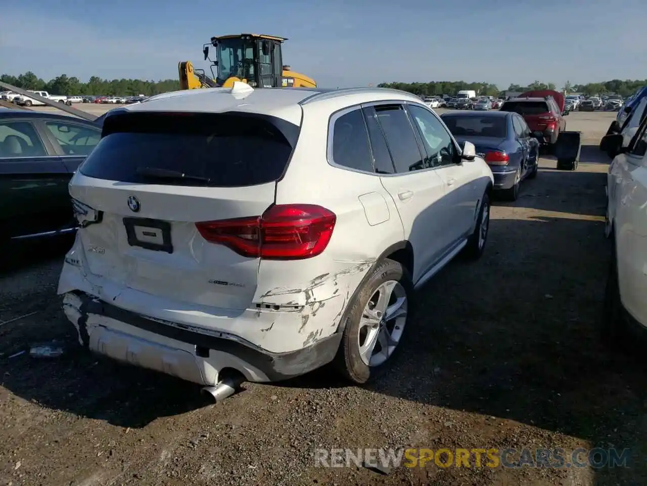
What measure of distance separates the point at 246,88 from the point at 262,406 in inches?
79.2

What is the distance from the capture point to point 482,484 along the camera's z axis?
241 centimetres

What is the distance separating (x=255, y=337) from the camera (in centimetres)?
242

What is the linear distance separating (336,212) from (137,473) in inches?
65.5

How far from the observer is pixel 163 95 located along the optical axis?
3.38 metres

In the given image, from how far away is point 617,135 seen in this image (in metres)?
4.80

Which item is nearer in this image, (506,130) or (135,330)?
(135,330)

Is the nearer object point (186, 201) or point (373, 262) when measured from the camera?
point (186, 201)

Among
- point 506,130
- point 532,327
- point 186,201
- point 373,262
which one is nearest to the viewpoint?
point 186,201

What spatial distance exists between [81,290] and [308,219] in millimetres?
1480

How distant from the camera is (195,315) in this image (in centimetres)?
249

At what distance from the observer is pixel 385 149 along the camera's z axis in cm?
335

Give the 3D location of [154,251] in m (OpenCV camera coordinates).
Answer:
(-0.89, 0.04, 2.60)

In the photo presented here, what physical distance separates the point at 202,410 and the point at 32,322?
6.58 feet

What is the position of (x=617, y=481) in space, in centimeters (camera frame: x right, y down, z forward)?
(144, 116, 241)

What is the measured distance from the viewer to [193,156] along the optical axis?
8.52 feet

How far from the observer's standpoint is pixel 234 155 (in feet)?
8.30

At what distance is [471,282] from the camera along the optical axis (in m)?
5.02

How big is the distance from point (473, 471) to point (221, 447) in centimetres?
133

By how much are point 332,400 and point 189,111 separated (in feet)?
6.26

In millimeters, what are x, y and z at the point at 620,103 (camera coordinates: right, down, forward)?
(35184, -16531, 58312)

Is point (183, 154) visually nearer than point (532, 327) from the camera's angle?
Yes

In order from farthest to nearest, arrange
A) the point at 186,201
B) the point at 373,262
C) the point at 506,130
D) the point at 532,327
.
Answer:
the point at 506,130 > the point at 532,327 > the point at 373,262 > the point at 186,201
